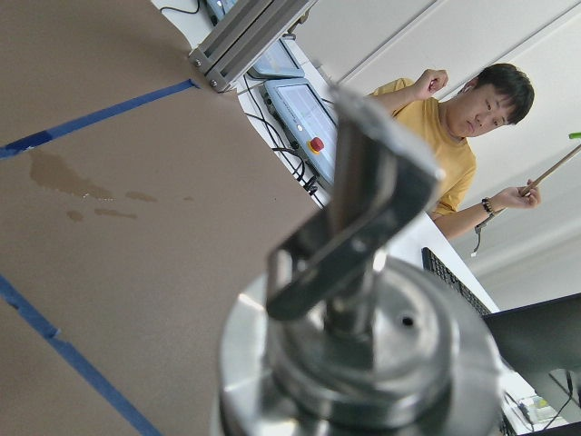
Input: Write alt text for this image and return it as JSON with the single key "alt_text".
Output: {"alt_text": "Wrist-camera view of a metal gripper over a brown taped surface, with a person in a yellow shirt holding a stick in the background"}
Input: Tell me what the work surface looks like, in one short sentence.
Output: It is a flat brown surface with strips of blue tape and a few darker wet-looking stains.
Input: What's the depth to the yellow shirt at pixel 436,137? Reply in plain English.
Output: About 141.4 cm.
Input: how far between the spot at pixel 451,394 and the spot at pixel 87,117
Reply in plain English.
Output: Just about 38.8 cm.
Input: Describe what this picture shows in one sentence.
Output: A tilted view past a blurry metal gripper shows a brown work surface marked with blue tape, with a person in a yellow shirt holding a thin stick beside some control devices and a keyboard.
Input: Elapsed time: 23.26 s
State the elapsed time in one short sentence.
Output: The elapsed time is 23.26 s.
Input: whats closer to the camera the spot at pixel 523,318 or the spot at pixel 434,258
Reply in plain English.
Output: The spot at pixel 523,318, it seems.
